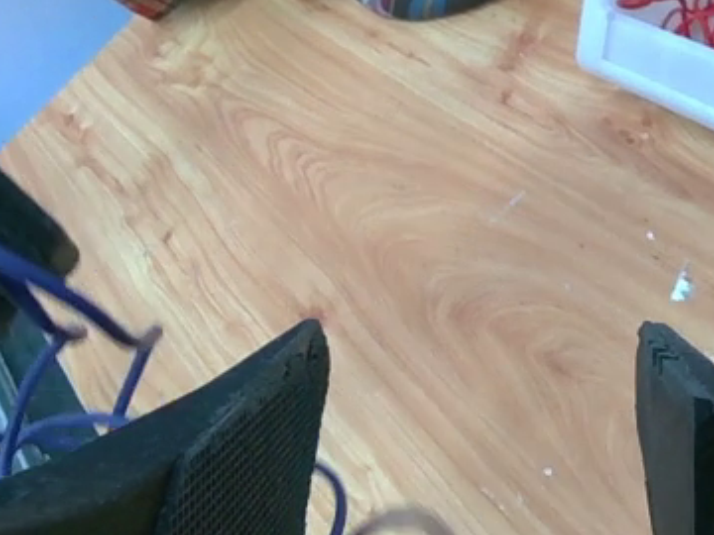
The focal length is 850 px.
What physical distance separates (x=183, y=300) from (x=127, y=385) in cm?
5.3

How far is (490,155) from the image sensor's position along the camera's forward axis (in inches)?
15.77

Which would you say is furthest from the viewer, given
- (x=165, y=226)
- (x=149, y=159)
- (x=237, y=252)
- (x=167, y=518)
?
(x=149, y=159)

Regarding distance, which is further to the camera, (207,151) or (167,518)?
(207,151)

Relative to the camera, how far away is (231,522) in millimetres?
102

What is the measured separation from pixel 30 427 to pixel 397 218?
0.222m

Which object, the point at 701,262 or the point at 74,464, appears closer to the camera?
the point at 74,464

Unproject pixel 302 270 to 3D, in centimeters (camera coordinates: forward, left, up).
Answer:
(43.3, 2.4, -0.1)

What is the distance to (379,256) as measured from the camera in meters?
0.409

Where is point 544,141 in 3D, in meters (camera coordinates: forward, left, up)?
(0.386, -0.088, 0.059)

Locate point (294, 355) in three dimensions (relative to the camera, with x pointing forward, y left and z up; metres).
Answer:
(0.129, 0.008, -0.013)

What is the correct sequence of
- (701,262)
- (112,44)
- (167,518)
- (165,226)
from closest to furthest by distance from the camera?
(167,518)
(701,262)
(165,226)
(112,44)

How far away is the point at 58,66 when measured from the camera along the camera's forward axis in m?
0.683

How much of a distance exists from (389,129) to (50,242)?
36.0cm

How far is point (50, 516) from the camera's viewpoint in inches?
2.85

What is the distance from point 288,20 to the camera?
546 millimetres

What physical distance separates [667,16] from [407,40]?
0.532ft

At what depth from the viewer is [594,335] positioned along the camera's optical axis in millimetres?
326

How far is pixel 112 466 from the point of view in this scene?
90 millimetres

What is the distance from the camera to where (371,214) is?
1.392 feet

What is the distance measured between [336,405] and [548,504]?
0.112 m

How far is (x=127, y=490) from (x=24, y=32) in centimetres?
64.8

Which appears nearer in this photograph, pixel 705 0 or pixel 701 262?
pixel 701 262
